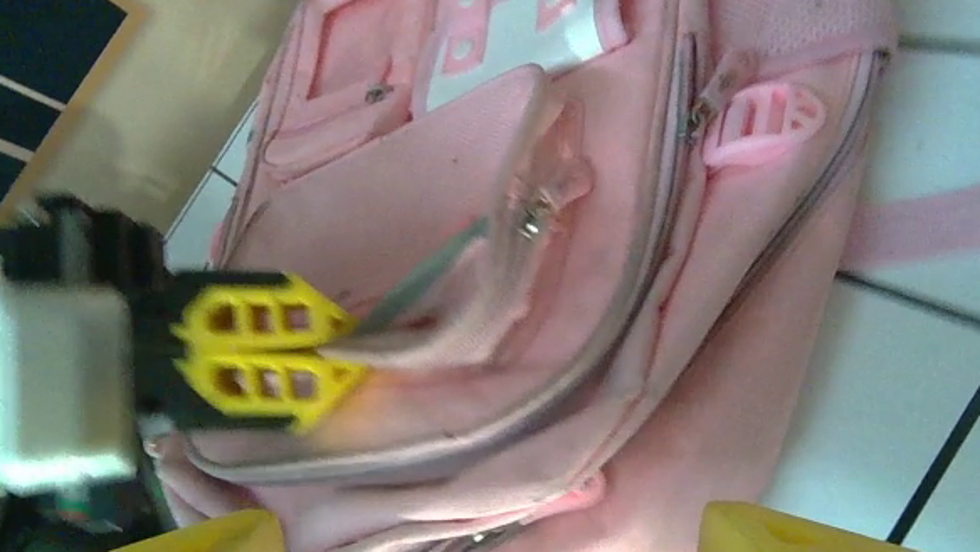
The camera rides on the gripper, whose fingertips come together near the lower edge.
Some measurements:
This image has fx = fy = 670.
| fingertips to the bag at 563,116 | 20 cm |
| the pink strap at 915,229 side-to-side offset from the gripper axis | 15 cm to the right |
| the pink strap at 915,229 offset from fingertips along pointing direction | 15 cm |
